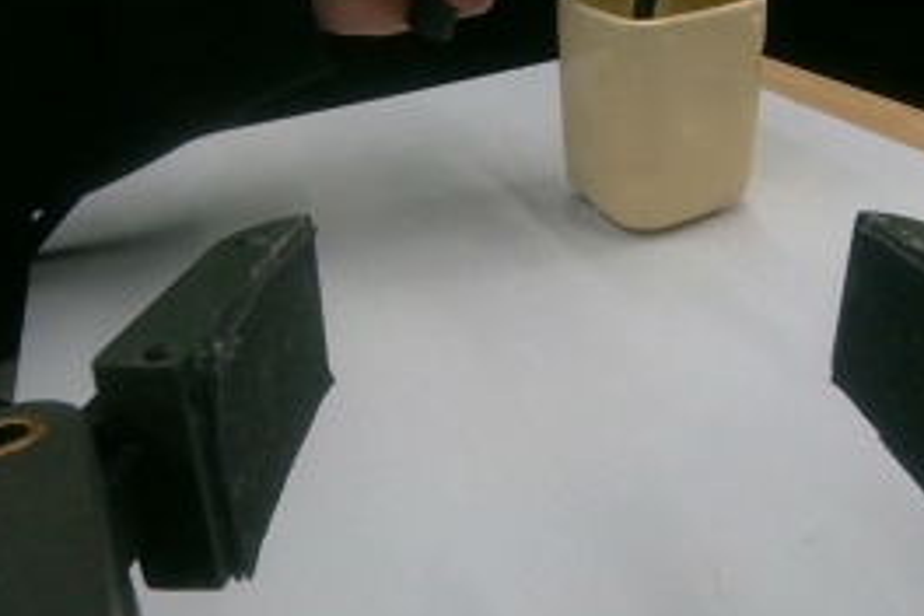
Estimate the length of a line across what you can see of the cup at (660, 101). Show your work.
Real span ≈ 9.8 cm
Endpoints: (561, 101), (757, 101)
Apparent span = 757 - 561 = 196 px
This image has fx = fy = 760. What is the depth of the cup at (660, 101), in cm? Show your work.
Depth = focal length · real span / apparent span = 760 · 9.8 / 196 = 38.0 cm
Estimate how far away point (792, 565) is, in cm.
22.5
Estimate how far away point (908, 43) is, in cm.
138.7
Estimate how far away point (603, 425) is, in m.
0.282
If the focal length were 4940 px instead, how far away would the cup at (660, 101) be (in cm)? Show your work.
Depth = focal length · real span / apparent span = 4940 · 9.8 / 196 = 247.0 cm
